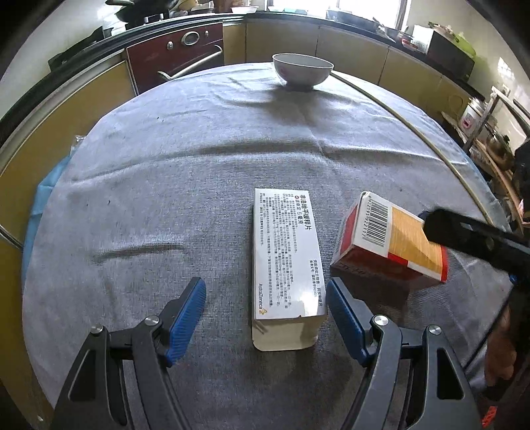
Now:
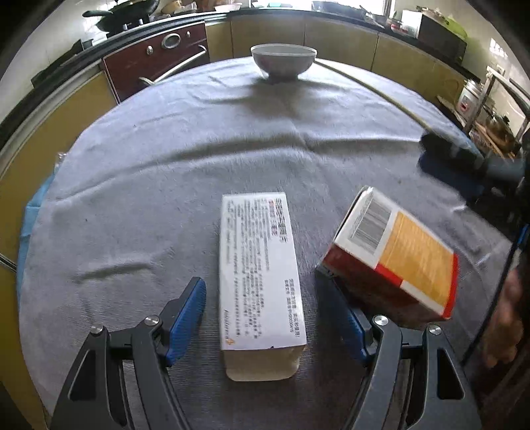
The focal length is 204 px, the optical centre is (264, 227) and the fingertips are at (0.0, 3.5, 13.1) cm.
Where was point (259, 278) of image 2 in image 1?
[289, 258]
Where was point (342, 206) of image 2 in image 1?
[352, 206]
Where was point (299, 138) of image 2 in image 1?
[317, 144]
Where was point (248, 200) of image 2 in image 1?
[278, 194]
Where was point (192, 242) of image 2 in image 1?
[224, 227]
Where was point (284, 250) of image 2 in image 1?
[309, 237]
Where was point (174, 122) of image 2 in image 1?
[199, 118]
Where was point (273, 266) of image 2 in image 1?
[300, 249]
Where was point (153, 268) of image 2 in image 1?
[184, 248]
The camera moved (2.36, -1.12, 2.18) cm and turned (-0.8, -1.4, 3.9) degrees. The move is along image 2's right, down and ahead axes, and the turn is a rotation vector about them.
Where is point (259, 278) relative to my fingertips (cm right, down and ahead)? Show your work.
Match in image 1: (289, 258)
Lens distortion: small
Without the rotation = (289, 258) rotated by (0.8, 1.4, -3.9) degrees = (296, 253)
Parallax in x = 296 − 259 = 37 px
Pixels from centre = 296 − 264 = 32 px
Depth = (focal length × move right − pixels from centre × move ahead) ÷ parallax = (204 × 2.36 − 32 × 2.18) ÷ 37 = (481.44 − 69.76) ÷ 37 = 411.68 ÷ 37 = 11.1 cm
Right of the camera = (x − centre x) × depth ÷ focal length = (259 − 264) × 11.1 ÷ 204 = -0.3 cm
Down from the camera = (y − centre y) × depth ÷ focal length = (278 − 227) × 11.1 ÷ 204 = 2.8 cm
Offset = (right, down, depth) − fingertips = (-0.3, 2.8, 11.1) − (0.0, 3.5, 13.1) = (-0.3, -0.7, -2.0) cm
Would closing now pinch that exact spot? maybe
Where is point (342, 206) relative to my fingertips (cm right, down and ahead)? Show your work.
Match in image 1: (352, 206)
Lens distortion: too large to triangulate
Estimated depth ≈ 15.3 cm
Right of the camera ≈ 6.2 cm
Down from the camera ≈ -1.6 cm
Offset = (right, down, depth) − fingertips = (6.2, -1.6, 15.3) − (0.0, 3.5, 13.1) = (6.2, -5.1, 2.2) cm
Would closing now pinch that exact spot? no
